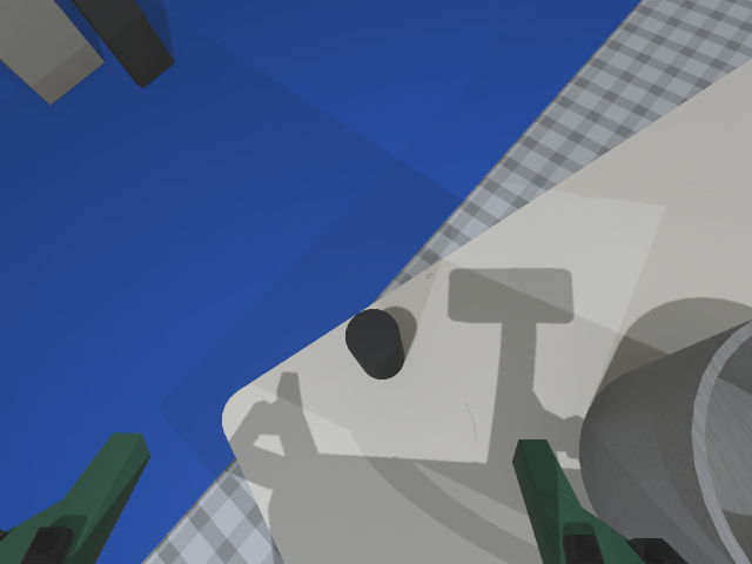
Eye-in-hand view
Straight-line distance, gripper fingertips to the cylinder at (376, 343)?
About 6.2 cm
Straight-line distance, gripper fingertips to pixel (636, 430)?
About 9.9 cm
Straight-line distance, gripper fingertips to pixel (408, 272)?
About 12.8 cm
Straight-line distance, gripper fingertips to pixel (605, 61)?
About 28.4 cm
